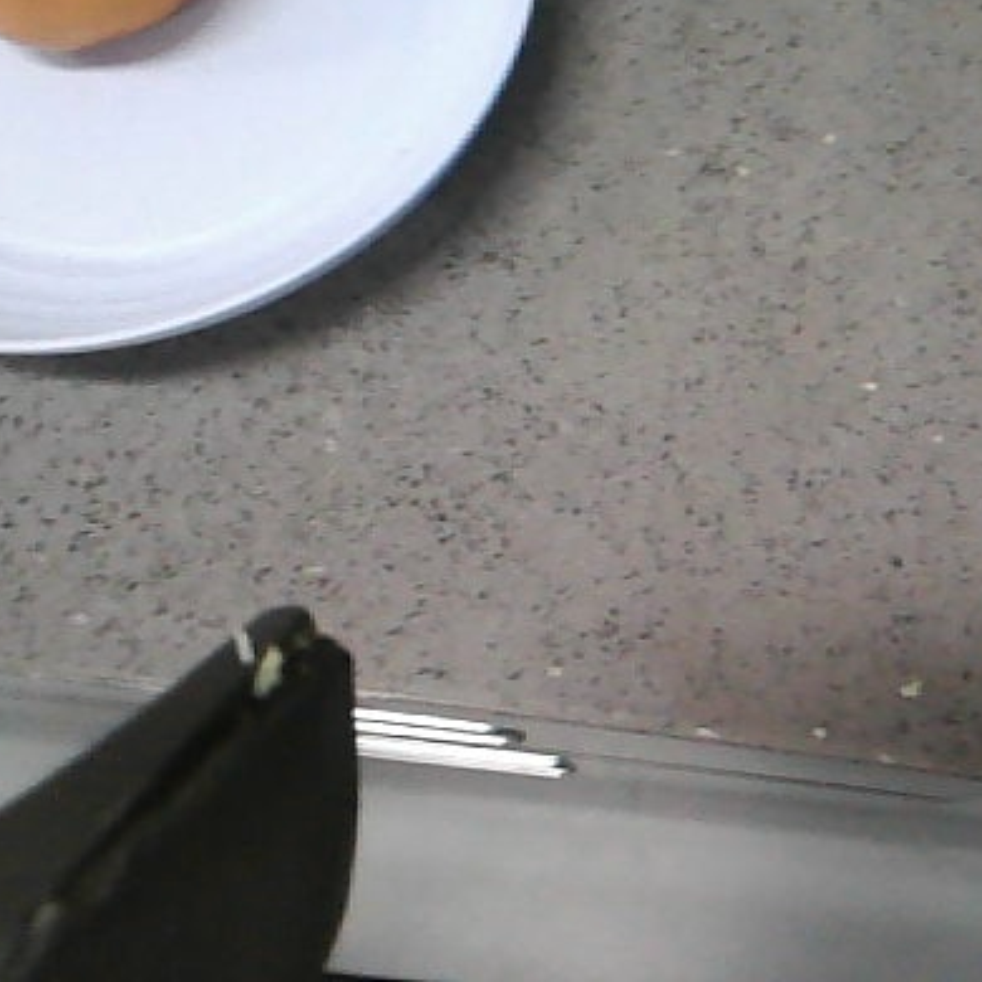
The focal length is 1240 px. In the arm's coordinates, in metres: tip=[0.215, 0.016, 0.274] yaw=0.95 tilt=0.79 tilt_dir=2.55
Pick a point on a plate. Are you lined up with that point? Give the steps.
Plate: at (134, 190)
Where the gripper would land, going straight down: (734, 816)
Offset right in the picture: about -0.152 m
Offset up in the picture: about 0.157 m
Picture right, in the arm's axes = (cos(yaw), sin(yaw)) = (cos(0.95), sin(0.95)) = (0.582, 0.813)
Picture up, in the arm's axes = (-sin(yaw), cos(yaw)) = (-0.813, 0.582)
Move = offset right * picture right + offset up * picture up = -0.152 * (0.582, 0.813) + 0.157 * (-0.813, 0.582) = (-0.216, -0.032) m
Target = tip + move = (0.215, 0.016) + (-0.216, -0.032) = (-0.001, -0.016) m
Distance to move = sqrt((-0.216)^2 + (-0.032)^2) = 0.218 m
Lined up (within 0.02 m)? 0.218 >= 0.02, so no
